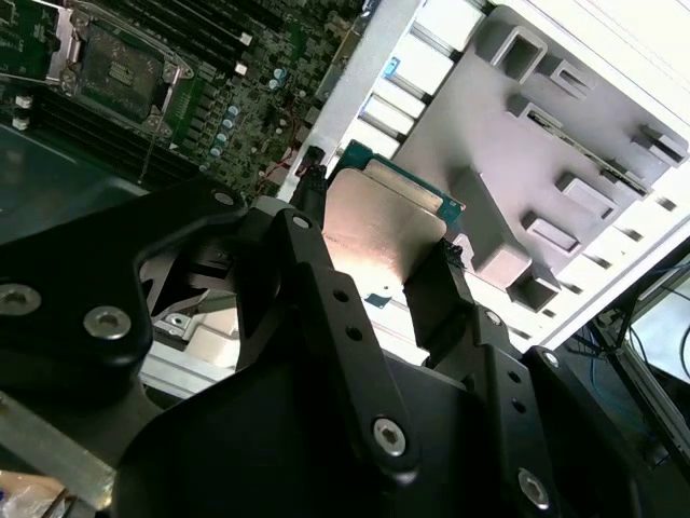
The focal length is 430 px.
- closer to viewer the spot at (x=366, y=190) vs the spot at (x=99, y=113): the spot at (x=366, y=190)
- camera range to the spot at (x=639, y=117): 35.9cm
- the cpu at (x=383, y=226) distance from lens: 14.3cm
